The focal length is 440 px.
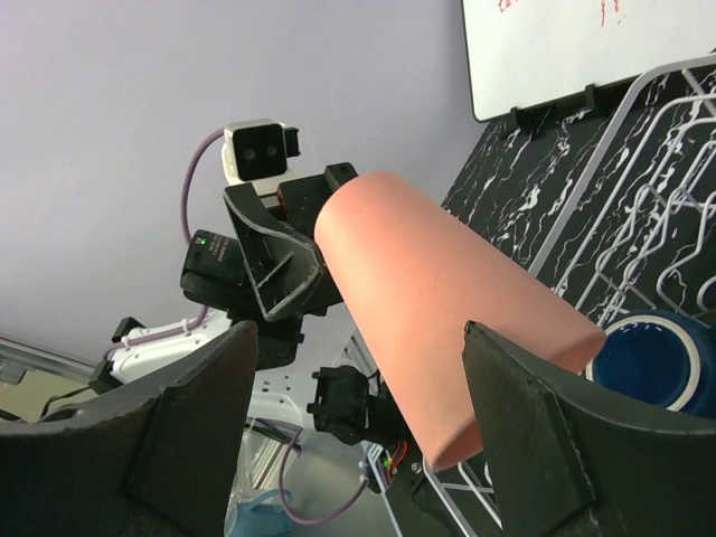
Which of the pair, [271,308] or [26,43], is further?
[26,43]

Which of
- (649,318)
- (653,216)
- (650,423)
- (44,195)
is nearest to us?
(650,423)

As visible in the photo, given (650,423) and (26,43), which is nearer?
(650,423)

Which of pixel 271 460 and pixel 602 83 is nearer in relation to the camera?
pixel 602 83

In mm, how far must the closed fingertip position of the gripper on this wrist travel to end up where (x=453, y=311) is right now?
34

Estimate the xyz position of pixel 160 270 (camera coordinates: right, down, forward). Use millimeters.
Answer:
(-360, -6, 779)

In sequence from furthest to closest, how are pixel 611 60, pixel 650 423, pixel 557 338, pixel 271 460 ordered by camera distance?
pixel 271 460 → pixel 611 60 → pixel 557 338 → pixel 650 423

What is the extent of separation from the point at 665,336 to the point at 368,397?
400 mm

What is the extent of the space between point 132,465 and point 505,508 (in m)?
0.084

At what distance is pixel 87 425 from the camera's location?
0.208ft

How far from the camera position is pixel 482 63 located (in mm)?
733

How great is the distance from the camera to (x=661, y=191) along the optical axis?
43.9 cm

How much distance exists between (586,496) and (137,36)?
815 mm

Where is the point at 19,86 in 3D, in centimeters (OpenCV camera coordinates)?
(-51.4, -28.0, 64.9)

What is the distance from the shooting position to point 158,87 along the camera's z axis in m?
0.695

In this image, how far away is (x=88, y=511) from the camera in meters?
0.062

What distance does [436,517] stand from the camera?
0.504 meters

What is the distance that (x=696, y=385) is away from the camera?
0.242 metres

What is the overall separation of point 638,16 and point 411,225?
1.596 feet

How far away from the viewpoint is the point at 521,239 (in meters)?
0.592

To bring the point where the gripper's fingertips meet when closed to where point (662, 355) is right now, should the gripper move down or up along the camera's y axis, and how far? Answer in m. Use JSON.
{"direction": "down", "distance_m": 0.031}

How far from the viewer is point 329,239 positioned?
0.717 feet

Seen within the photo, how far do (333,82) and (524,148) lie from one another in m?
0.339

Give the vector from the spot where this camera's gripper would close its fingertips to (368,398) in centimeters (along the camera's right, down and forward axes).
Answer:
(1.0, 15.3, 45.1)

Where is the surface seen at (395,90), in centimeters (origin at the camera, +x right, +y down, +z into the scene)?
(5.9, -32.9, 78.4)

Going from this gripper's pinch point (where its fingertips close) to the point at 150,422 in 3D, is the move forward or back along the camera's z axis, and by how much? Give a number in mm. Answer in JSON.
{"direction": "back", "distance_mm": 74}

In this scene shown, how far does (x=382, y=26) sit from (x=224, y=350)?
77.6 cm
